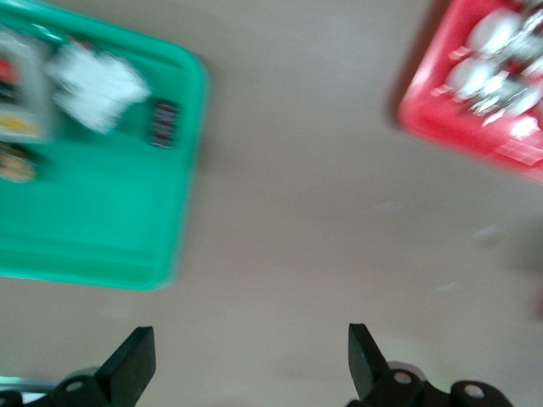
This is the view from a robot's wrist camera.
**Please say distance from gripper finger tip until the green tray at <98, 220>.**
36.3 centimeters.

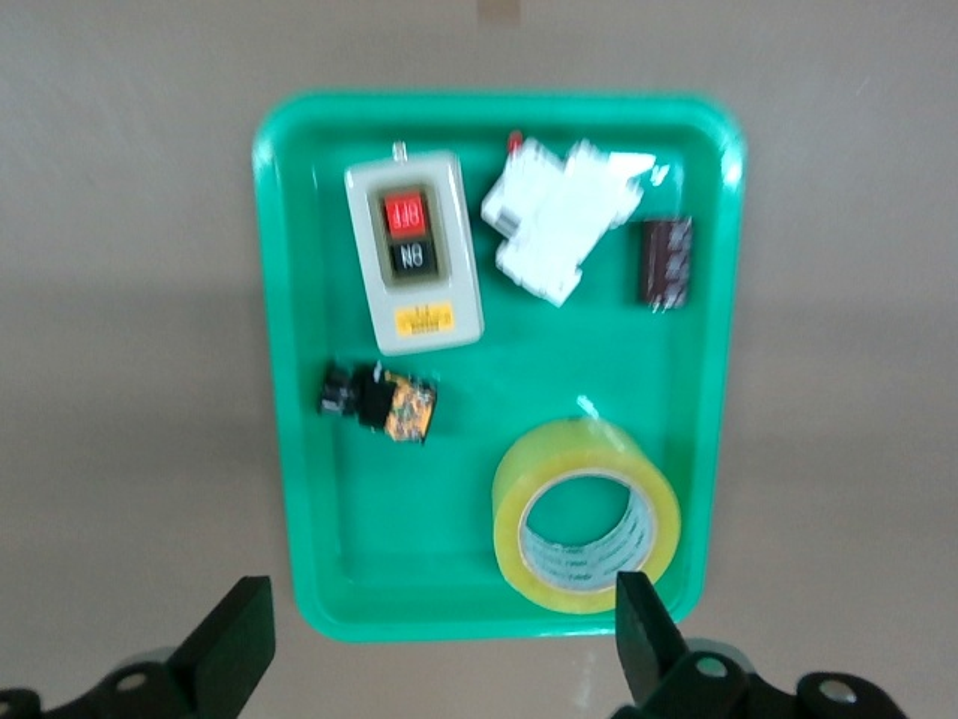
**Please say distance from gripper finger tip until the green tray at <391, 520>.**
23.2 centimeters.

